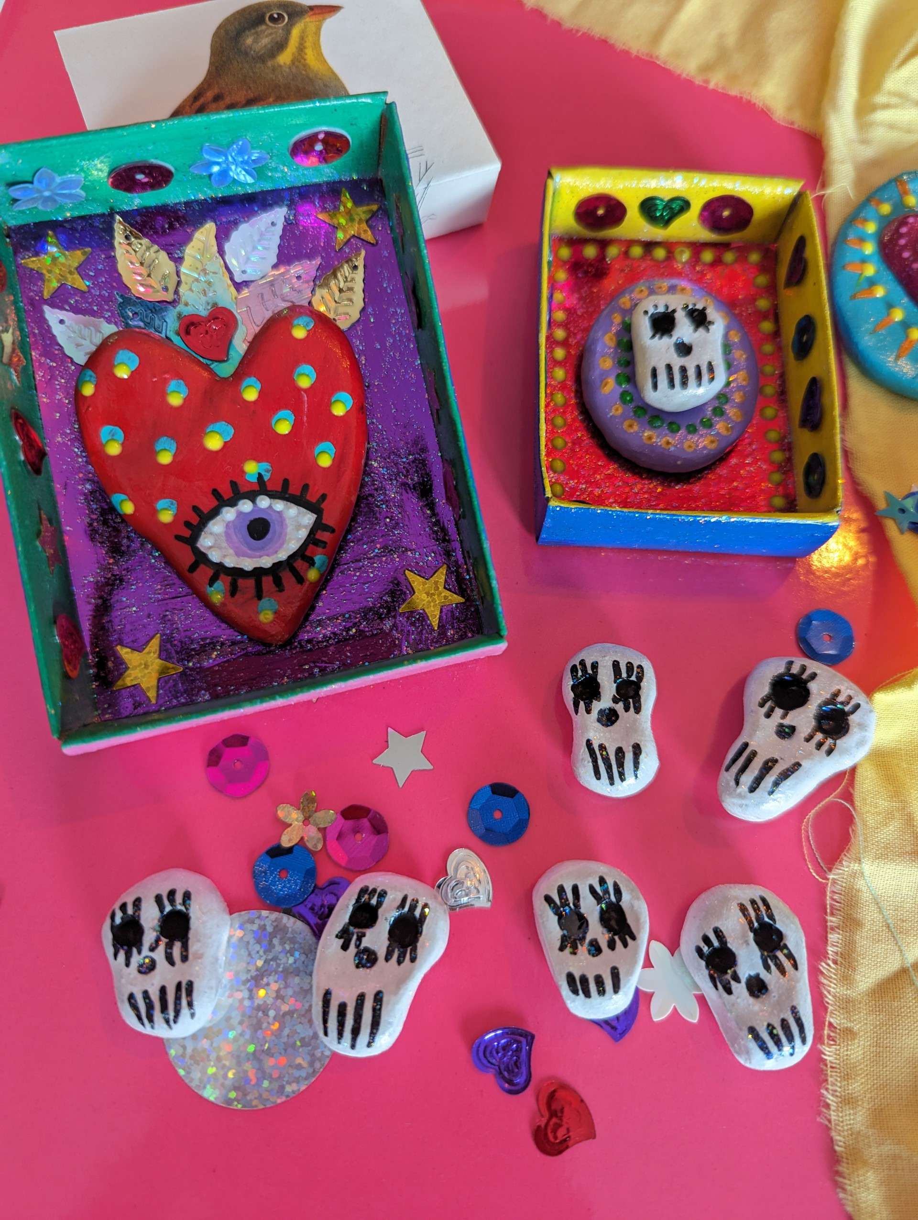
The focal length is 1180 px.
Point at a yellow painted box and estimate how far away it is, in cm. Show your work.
Position in the image: (778, 332)
Opposite edges: (664, 171), (712, 548)
Apparent size = √((712 - 664)² + (548 - 171)²) = 380 px
Actual size ≈ 5.8 cm
Depth = focal length · actual size / apparent size = 1180 · 5.8 / 380 = 18.0 cm
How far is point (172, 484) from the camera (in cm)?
16.7
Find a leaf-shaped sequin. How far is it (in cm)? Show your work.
Position in the image: (204, 275)
Opposite edges: (204, 225), (204, 314)
Apparent size = 314 - 225 = 89 px
Actual size ≈ 1.3 cm
Depth = focal length · actual size / apparent size = 1180 · 1.3 / 89 = 17.2 cm
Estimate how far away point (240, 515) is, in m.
0.167
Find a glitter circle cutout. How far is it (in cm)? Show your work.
Position in the image: (256, 1019)
Opposite edges: (234, 1109), (285, 916)
Apparent size = √((285 - 234)² + (1109 - 916)²) = 200 px
Actual size ≈ 2.8 cm
Depth = focal length · actual size / apparent size = 1180 · 2.8 / 200 = 16.5 cm
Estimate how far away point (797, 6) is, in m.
0.213
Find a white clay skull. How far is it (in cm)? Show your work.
Position in the image: (376, 960)
Opposite edges: (339, 1050), (410, 877)
Apparent size = √((410 - 339)² + (1050 - 877)²) = 187 px
Actual size ≈ 2.5 cm
Depth = focal length · actual size / apparent size = 1180 · 2.5 / 187 = 15.8 cm
